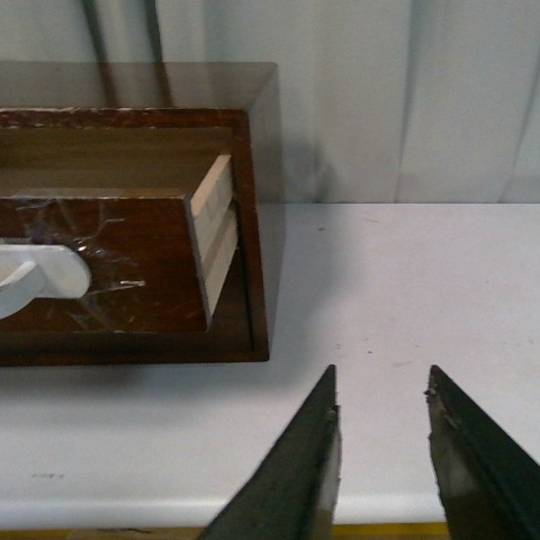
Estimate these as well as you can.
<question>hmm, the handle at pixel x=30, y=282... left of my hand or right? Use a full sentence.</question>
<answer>To line up with the handle at pixel x=30, y=282, the gripper must shift left.</answer>
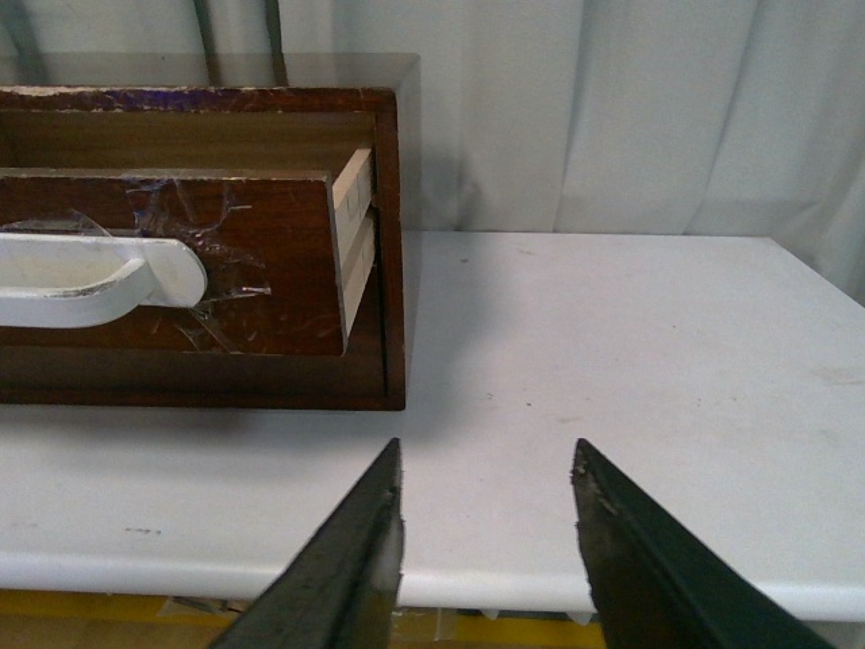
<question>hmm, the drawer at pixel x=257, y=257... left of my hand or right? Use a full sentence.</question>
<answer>To line up with the drawer at pixel x=257, y=257, the gripper must shift left.</answer>
